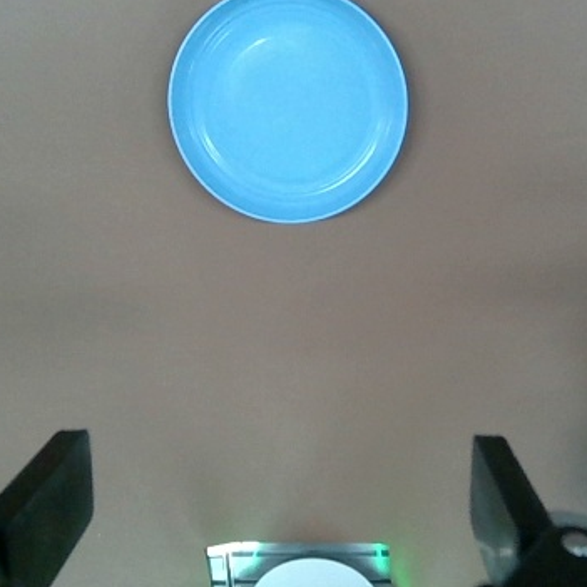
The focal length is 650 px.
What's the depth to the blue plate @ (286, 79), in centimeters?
Depth: 54.6 centimetres.
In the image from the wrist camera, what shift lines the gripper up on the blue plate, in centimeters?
Needs 2.2 centimetres to the left and 12.9 centimetres up to point at the blue plate.
